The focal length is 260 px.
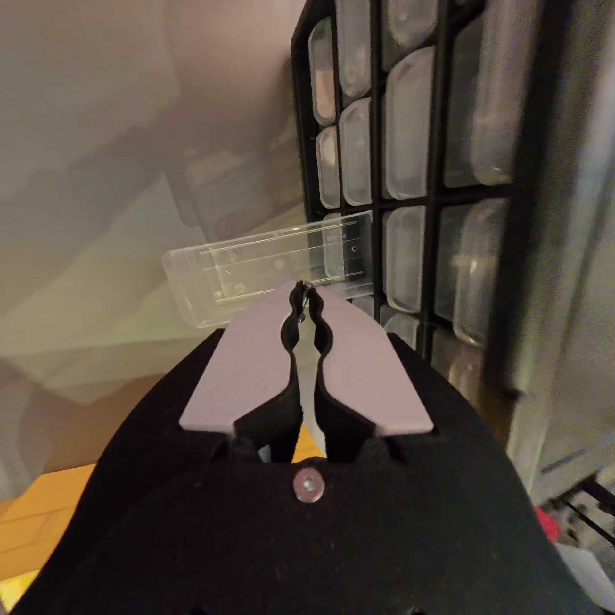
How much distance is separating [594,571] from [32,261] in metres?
3.940

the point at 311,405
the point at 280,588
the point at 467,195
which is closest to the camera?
the point at 280,588

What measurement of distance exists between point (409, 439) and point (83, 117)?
11.10 inches

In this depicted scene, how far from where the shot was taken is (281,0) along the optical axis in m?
0.203

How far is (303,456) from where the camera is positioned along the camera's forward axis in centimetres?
27.0

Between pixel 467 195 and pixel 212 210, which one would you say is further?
pixel 212 210

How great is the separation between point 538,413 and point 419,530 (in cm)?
7.5

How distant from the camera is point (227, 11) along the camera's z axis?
0.639 feet

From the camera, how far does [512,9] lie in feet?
0.222

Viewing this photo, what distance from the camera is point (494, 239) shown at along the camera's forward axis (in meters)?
0.087

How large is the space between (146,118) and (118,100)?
0.063 ft

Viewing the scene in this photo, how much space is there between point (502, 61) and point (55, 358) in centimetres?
33.6

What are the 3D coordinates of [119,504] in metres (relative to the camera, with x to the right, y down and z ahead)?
(-0.036, 0.038, 0.049)

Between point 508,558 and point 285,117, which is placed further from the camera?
point 285,117

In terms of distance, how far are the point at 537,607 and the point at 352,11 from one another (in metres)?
0.221

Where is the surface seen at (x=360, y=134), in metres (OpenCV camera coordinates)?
(0.032, -0.103, 0.153)

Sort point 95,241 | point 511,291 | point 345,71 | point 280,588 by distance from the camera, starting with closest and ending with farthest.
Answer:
point 280,588
point 511,291
point 345,71
point 95,241

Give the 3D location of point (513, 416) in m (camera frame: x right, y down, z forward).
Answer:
(0.069, 0.037, 0.087)

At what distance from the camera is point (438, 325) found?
0.430 feet

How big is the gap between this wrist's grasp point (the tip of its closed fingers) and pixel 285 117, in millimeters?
180

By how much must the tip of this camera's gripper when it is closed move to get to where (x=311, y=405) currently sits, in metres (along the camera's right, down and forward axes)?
(0.005, 0.134, 0.185)

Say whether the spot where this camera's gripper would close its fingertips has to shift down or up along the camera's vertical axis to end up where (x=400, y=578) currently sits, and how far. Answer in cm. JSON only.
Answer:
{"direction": "down", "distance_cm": 5.1}

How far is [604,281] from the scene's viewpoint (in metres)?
0.077

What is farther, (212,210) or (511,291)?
(212,210)

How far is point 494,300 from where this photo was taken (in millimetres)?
86

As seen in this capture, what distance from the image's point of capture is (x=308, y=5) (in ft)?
0.534

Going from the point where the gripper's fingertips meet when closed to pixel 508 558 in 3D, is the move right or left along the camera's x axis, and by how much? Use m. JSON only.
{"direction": "right", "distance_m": 0.032}
